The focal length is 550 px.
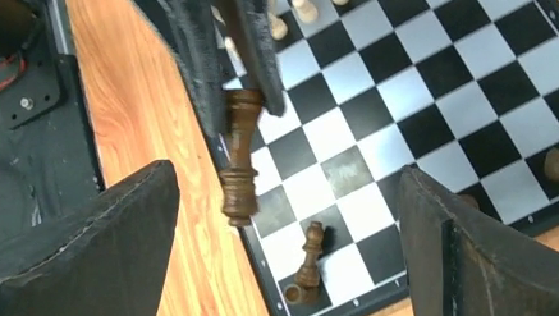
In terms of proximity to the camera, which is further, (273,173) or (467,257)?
(273,173)

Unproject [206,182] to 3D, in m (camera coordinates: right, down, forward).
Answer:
(-0.059, 0.019, 0.457)

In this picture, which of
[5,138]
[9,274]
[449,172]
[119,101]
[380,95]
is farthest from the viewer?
[5,138]

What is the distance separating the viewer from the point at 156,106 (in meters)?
0.490

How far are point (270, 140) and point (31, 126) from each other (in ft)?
0.837

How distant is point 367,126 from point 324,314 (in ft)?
0.441

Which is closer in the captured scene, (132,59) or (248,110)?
(248,110)

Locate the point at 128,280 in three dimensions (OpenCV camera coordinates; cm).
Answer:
(-2.9, 2.4, 11.1)

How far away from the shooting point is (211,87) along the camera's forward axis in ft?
0.599

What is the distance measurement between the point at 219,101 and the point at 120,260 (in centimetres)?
8.9

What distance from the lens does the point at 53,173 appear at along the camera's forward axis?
1.690ft

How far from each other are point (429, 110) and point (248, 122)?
8.72 inches

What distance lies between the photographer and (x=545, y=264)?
0.261ft

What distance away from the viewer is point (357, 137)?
15.70 inches

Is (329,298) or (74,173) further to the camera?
(74,173)

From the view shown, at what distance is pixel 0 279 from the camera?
0.247 ft

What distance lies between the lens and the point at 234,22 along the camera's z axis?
0.179m

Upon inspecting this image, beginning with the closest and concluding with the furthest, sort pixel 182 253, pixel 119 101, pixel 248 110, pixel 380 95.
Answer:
pixel 248 110, pixel 380 95, pixel 182 253, pixel 119 101

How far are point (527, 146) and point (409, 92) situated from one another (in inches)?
3.46

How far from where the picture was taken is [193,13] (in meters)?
0.167

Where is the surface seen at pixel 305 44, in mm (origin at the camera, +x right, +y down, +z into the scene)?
(21, -90, 429)

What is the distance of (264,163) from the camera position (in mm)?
423

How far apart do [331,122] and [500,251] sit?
32.6 cm
